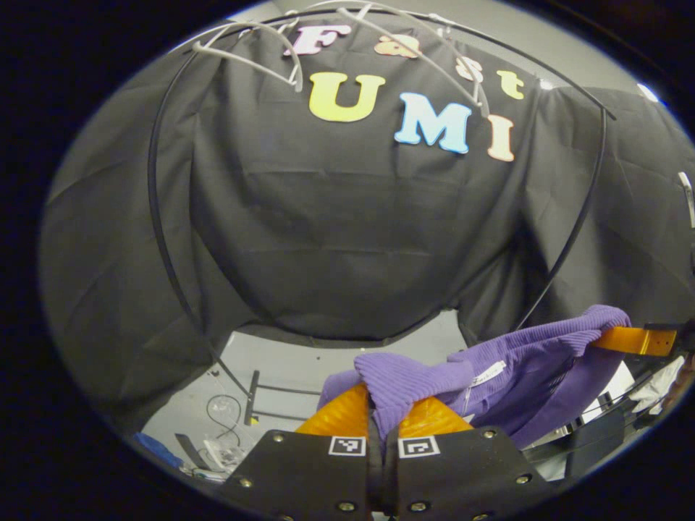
Q1. What is the true 3D distance from pixel (x=481, y=245) to pixel (x=451, y=225)? [m] Digits only.
A1. 0.287

Q2. Based on this photo, what's the distance between pixel (x=322, y=134) and pixel (x=474, y=341)? [m] Digits only.
A2. 1.364

Q3. Depth reading at pixel (x=322, y=134)? [m] Digits only.
A3. 0.792

Q4. What's the straight distance from pixel (x=558, y=313) over to pixel (x=503, y=240)? [m] Digits only.
A4. 0.548

Q5. Would pixel (x=503, y=240) be more than 2 metres from the camera in this shot?
A5. No.

Q6. In this picture, how far from the camera is pixel (x=232, y=217)? [m] Digits only.
A6. 0.845

Q7. Is pixel (x=474, y=341) more than 0.5 metres from where the picture was taken?
A7. Yes.

Q8. How far does pixel (x=451, y=225) lie from the point of view of this shot? [m] Digits only.
A8. 0.968

